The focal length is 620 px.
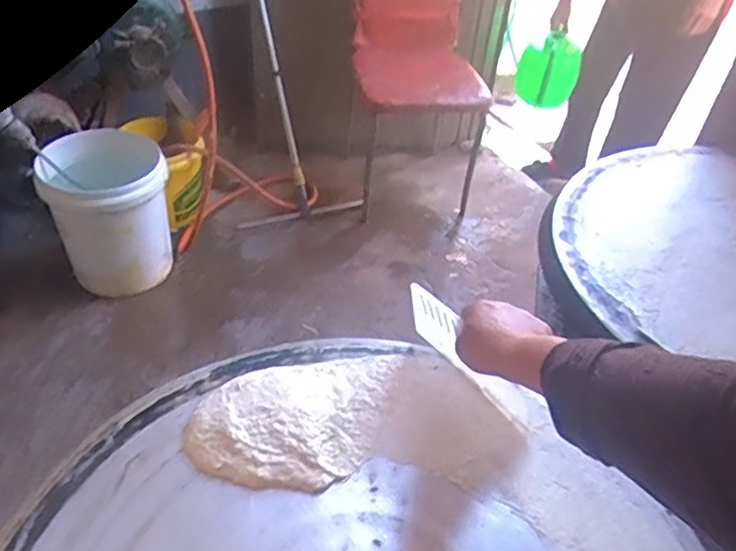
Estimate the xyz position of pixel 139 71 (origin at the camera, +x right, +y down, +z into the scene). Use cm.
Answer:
(-64.3, -57.2, 175.4)

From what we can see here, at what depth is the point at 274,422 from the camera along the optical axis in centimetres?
60.6

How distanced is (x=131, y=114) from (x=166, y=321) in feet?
2.433

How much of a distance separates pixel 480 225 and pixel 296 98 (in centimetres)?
86.6

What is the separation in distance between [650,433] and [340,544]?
0.290 metres

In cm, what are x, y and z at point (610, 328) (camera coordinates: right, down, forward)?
(30.2, 6.6, 77.6)

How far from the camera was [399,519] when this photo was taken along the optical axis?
55.7 cm

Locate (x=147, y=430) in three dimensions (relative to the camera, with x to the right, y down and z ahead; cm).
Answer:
(-21.6, 15.2, 61.1)

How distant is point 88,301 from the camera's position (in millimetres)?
1793

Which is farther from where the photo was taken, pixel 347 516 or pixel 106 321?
pixel 106 321

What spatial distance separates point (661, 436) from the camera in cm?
34.5

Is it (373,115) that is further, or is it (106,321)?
(373,115)

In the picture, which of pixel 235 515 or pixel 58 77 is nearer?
pixel 235 515

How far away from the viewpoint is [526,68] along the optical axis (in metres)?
2.700

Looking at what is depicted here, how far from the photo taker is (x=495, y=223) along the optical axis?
2.334 metres

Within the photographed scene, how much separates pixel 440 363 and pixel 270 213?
1529 mm

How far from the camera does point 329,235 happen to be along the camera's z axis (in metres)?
2.214

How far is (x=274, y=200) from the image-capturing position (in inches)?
84.39

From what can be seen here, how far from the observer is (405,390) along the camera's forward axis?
673mm

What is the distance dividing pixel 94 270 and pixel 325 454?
136.5cm

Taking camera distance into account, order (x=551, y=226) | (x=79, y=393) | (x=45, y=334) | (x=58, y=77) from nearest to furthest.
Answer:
(x=551, y=226)
(x=79, y=393)
(x=45, y=334)
(x=58, y=77)

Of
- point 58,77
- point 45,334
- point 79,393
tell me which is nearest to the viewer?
point 79,393

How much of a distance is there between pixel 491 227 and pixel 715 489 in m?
2.035
